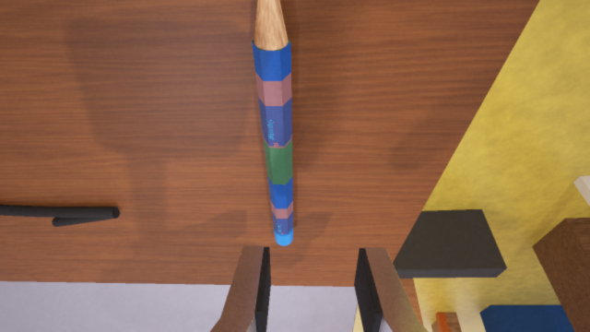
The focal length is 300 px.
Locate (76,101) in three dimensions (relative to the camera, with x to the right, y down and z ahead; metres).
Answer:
(-0.076, -0.022, 0.103)

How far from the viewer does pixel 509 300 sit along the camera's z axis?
2268 mm

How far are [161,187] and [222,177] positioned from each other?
0.032 m

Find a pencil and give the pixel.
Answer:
(276,112)

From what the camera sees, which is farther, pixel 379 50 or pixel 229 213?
pixel 229 213

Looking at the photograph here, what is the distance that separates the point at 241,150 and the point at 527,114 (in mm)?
1046

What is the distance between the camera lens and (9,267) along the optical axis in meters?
0.234

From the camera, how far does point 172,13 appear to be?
0.079 m

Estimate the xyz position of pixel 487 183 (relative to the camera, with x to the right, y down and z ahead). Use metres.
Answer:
(0.738, 0.069, 1.143)

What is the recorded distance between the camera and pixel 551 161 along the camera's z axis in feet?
3.394

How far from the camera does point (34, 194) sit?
15.0cm

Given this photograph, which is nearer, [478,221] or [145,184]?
[145,184]

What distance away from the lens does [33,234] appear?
18.6 centimetres

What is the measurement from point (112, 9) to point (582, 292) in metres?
1.806

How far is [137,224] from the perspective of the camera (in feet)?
0.565

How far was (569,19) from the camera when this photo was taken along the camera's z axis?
26.20 inches

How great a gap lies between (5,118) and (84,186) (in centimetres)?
4.4

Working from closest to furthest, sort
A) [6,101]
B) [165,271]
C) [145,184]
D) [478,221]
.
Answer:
[6,101]
[145,184]
[165,271]
[478,221]
